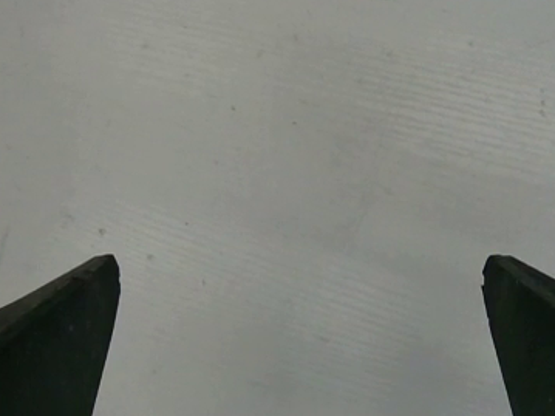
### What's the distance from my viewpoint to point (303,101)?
309mm.

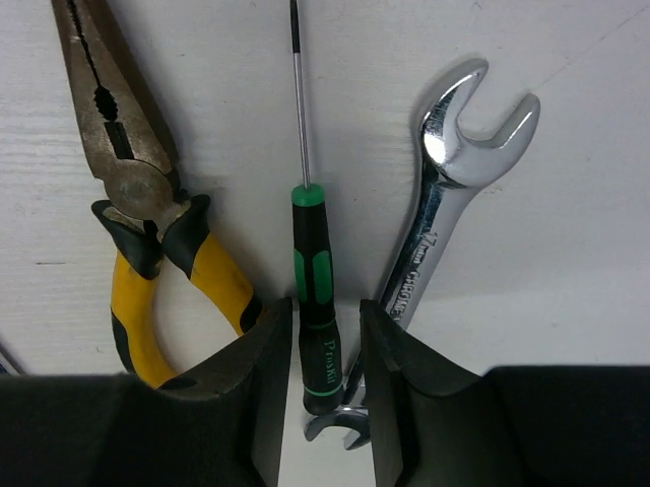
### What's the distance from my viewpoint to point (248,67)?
102mm.

